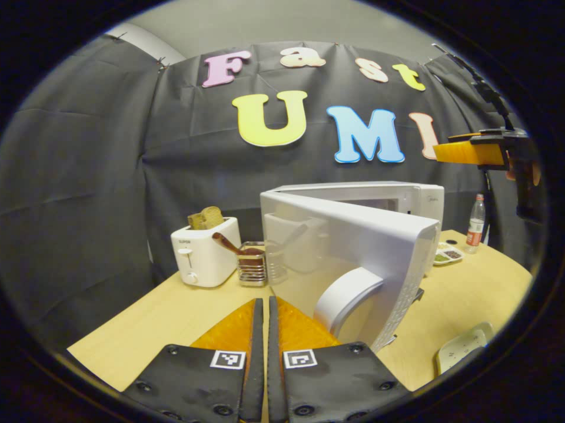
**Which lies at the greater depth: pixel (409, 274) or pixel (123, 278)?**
pixel (123, 278)

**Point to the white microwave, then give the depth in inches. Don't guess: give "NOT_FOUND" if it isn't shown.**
(395, 197), 15.0 inches

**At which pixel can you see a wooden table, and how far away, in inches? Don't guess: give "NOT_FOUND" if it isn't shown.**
(171, 317), 11.7 inches

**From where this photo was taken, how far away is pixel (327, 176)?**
31.3 inches

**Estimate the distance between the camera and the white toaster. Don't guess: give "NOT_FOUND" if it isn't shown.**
16.8 inches

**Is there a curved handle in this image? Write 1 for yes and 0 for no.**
1

